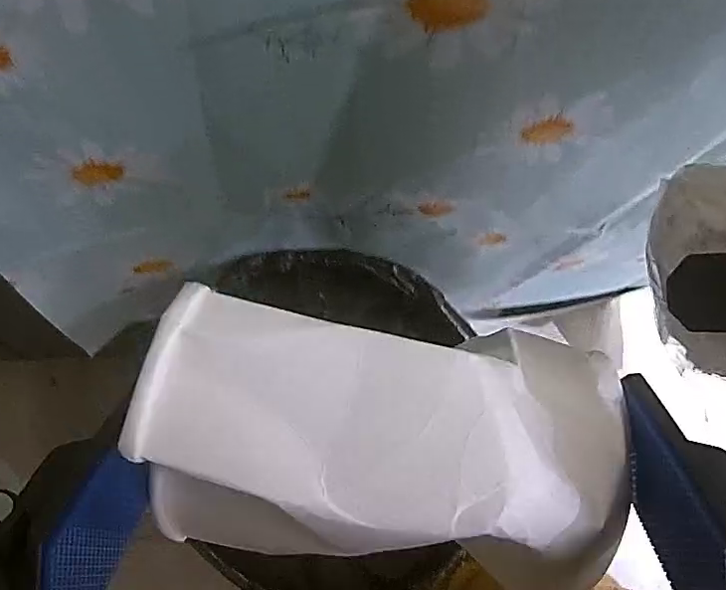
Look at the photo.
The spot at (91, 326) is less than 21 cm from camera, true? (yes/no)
no
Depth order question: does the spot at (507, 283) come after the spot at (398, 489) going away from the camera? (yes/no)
yes
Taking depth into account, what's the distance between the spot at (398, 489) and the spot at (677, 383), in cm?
118.2 cm
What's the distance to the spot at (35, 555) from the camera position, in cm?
6.7 cm
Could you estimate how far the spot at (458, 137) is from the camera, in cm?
23.5 cm
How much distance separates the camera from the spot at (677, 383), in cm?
108.4 cm
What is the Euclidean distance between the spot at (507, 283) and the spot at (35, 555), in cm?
46.7 cm
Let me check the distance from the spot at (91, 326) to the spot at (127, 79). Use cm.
32.6 cm
